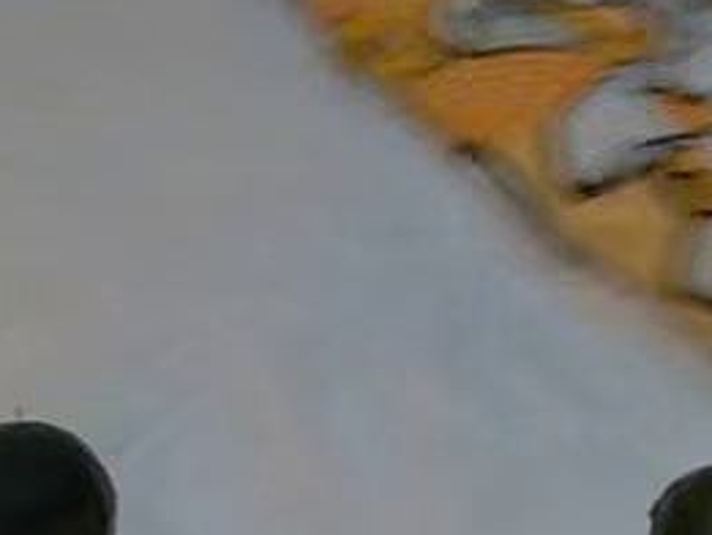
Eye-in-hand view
Subtracting the depth of the point at column 353, row 219 from that of the point at column 481, row 1 gives 230 mm.
The distance from the camera to the point at column 707, row 181 is 468 mm.
The distance separating the point at column 707, row 181 and the point at column 222, row 192 is roughly 214 mm.
As for the point at column 257, row 495 and the point at column 462, row 58, the farther away is the point at column 462, row 58.
The z-distance from the camera to the point at column 222, row 192 is 523 mm.
